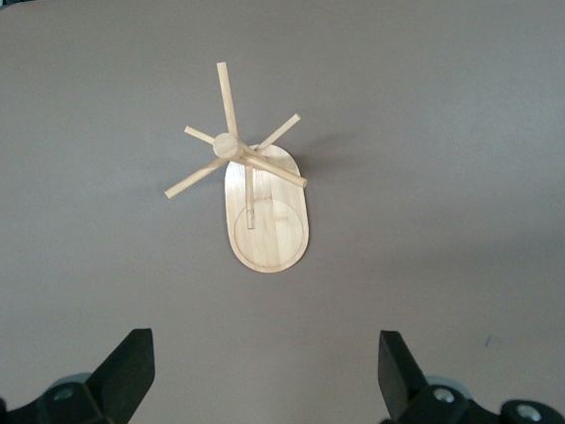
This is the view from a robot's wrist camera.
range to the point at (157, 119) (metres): 0.670
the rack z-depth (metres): 0.657
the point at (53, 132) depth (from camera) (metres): 0.682
